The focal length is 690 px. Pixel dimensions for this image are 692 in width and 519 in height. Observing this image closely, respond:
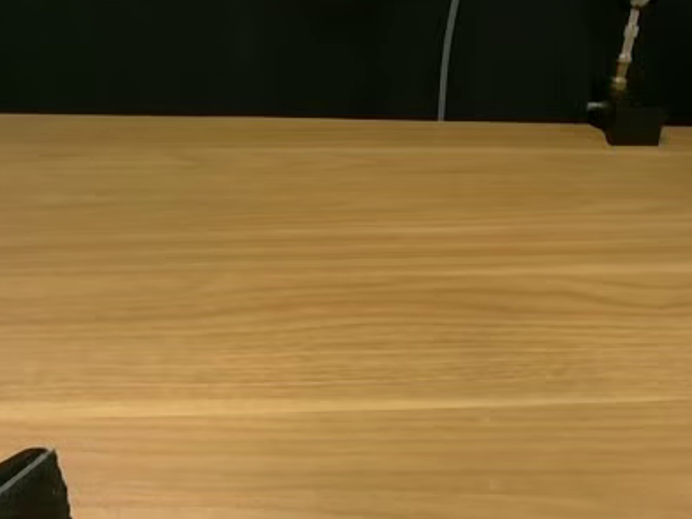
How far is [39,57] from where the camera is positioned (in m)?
0.66

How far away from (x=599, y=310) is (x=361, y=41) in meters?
0.40

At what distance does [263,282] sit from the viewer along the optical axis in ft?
1.29

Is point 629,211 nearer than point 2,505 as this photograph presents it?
No

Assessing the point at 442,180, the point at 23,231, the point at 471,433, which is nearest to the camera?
the point at 471,433

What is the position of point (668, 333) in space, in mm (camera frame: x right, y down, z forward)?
(172, 40, 360)

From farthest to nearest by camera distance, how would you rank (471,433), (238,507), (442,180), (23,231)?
(442,180) > (23,231) > (471,433) > (238,507)

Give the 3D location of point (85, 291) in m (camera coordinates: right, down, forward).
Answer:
(-0.141, 0.017, 0.381)

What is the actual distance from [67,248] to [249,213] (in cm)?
11.2

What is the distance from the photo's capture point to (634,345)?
0.35 meters

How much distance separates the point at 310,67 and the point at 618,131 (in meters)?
0.30

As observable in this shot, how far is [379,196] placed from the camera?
48.5cm

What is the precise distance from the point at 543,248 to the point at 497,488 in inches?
7.64

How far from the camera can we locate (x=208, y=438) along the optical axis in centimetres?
29.4

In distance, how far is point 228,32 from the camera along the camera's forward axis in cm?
65.7

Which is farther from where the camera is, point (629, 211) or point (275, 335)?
point (629, 211)

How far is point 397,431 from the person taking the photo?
0.982 feet

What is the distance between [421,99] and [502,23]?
10.8 cm

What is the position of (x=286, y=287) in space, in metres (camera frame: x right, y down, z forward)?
(-0.033, 0.015, 0.388)

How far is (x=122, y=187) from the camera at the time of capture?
48.6 cm

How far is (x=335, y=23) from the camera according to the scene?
0.66 metres

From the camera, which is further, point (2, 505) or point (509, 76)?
point (509, 76)

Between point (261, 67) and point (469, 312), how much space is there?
1.324ft
